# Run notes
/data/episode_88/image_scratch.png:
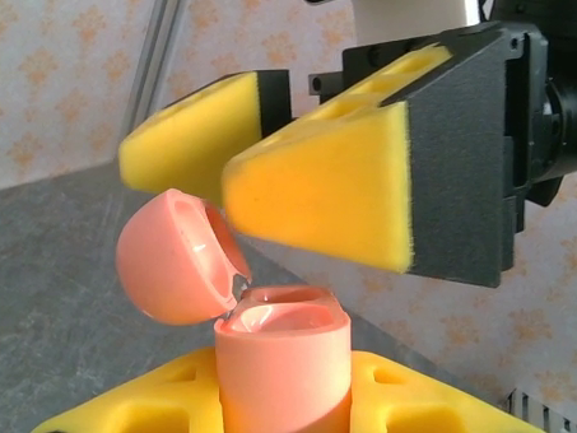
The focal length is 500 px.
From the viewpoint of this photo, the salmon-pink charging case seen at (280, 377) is seven centimetres away.
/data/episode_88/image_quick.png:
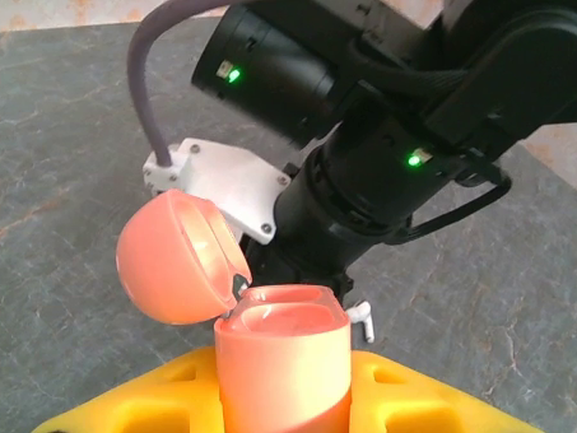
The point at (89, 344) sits thirty-three centimetres from the camera.
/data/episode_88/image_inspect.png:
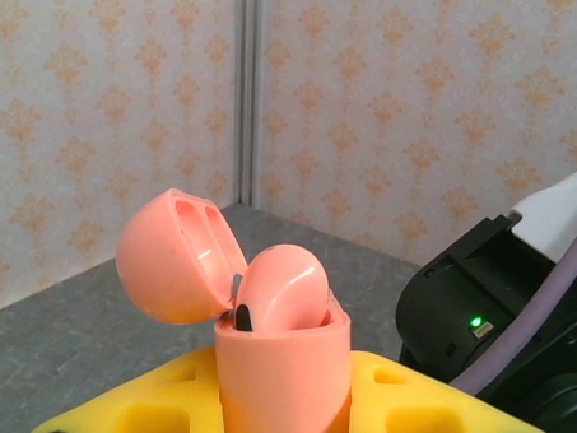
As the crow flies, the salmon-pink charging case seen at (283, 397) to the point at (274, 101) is eighty-seven centimetres.
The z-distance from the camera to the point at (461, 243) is twenty-two centimetres.
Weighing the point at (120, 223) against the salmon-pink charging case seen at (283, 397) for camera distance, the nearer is the salmon-pink charging case seen at (283, 397).
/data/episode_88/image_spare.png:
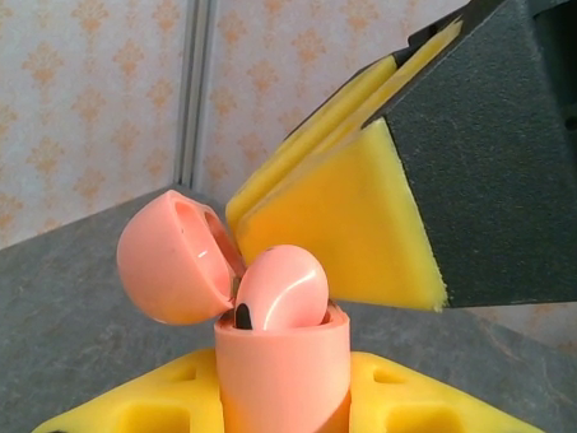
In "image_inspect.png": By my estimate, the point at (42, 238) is sixty-seven centimetres from the camera.
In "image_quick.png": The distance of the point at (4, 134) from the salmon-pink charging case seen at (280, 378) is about forty-four centimetres.
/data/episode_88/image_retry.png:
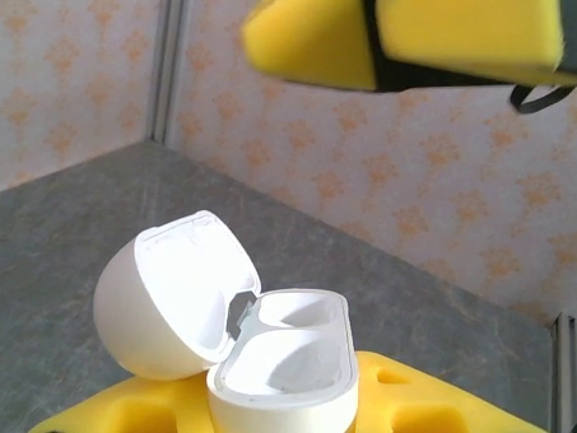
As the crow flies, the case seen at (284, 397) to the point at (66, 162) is seventy-nine centimetres.
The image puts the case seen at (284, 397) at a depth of six centimetres.
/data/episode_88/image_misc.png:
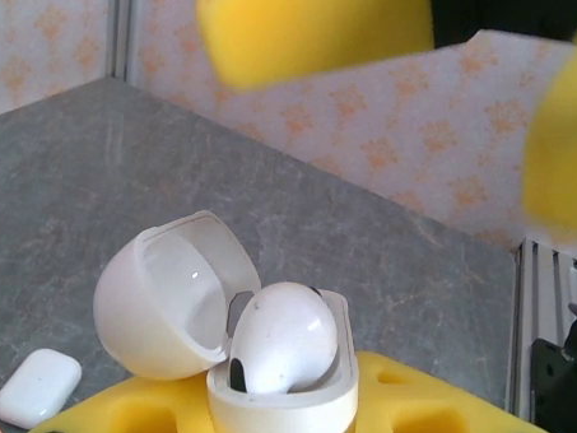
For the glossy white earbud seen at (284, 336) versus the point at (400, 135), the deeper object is the point at (400, 135).
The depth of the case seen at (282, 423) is six centimetres.
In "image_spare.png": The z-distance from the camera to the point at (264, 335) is seven centimetres.
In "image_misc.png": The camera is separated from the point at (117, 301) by seven centimetres.
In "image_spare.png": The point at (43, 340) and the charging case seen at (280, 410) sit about fifty-one centimetres from each other.
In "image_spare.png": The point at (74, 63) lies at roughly sixty-six centimetres from the camera.
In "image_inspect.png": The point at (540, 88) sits sixty-six centimetres from the camera.
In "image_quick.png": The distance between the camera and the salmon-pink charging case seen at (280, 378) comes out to seven centimetres.
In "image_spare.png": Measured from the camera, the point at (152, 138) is eighty-four centimetres away.
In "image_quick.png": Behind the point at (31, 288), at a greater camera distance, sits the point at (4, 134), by eight centimetres.
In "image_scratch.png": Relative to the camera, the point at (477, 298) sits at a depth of seventy-one centimetres.
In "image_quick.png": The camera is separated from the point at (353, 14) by twenty centimetres.
